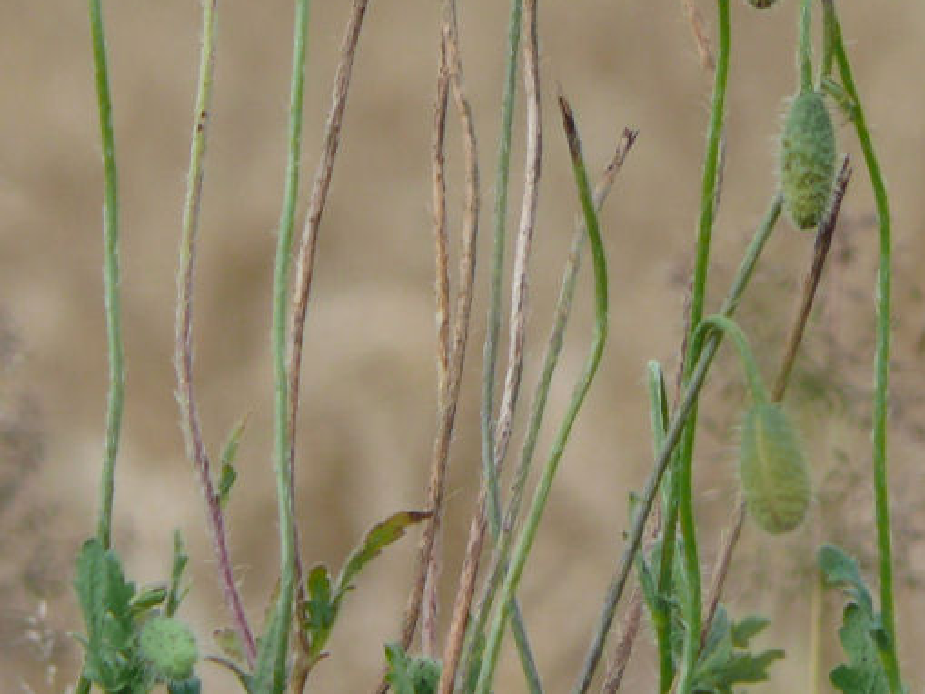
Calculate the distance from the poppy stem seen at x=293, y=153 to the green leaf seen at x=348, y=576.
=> 79 millimeters
